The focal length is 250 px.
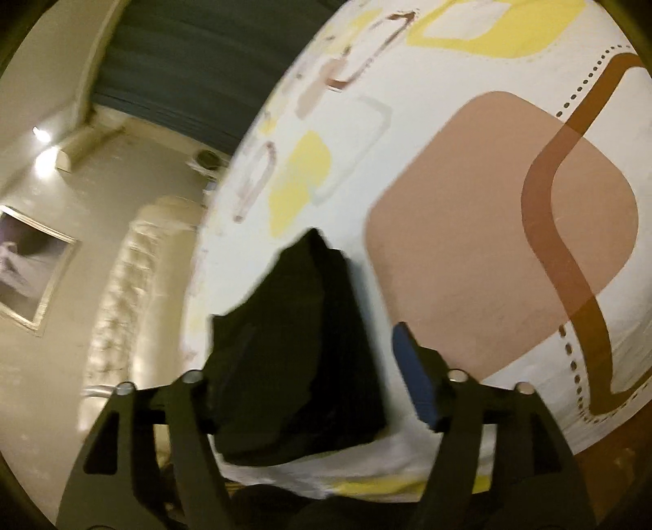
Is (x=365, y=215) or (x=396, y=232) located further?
(x=365, y=215)

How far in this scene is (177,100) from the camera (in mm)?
2136

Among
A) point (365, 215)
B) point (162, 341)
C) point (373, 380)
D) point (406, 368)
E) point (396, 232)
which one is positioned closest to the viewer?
point (406, 368)

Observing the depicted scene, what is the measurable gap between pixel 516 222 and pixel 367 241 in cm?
13.1

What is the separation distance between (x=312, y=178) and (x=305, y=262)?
20.5 cm

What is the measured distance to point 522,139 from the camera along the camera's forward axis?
0.374ft

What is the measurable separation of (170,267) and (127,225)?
854 mm

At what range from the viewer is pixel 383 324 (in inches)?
7.05

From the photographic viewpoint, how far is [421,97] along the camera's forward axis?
206 mm

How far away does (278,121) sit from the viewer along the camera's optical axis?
742 millimetres

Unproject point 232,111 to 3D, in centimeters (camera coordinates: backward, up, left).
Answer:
(-242.5, 178.3, 111.4)

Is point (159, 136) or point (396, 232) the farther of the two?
point (159, 136)

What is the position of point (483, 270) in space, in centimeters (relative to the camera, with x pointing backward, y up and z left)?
(-12.7, -0.5, -9.3)

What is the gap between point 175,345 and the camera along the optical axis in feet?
3.632

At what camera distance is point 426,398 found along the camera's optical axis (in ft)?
0.230

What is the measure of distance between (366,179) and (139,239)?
1.834 meters

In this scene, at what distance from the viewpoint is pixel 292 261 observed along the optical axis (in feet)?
0.687

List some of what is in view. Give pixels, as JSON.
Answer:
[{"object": "pants", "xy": [294, 367]}]
